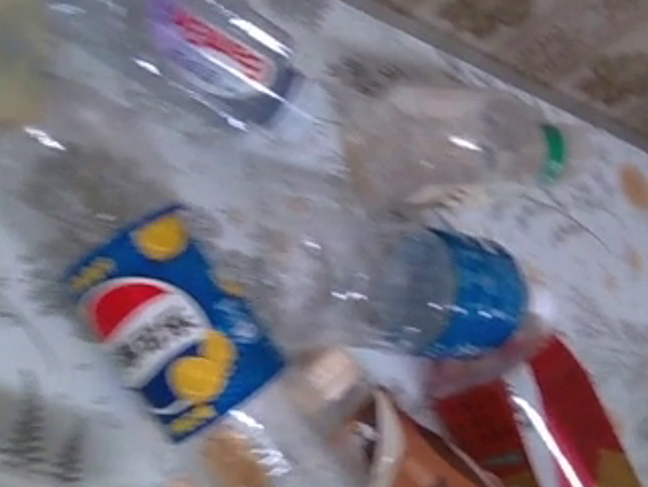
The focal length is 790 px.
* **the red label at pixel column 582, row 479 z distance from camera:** 362 mm
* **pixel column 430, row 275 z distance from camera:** 371 mm
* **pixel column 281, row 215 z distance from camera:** 401 mm
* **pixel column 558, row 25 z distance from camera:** 559 mm
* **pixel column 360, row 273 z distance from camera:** 415 mm
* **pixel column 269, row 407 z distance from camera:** 356 mm
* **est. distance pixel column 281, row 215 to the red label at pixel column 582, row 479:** 194 mm
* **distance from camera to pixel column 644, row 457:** 492 mm
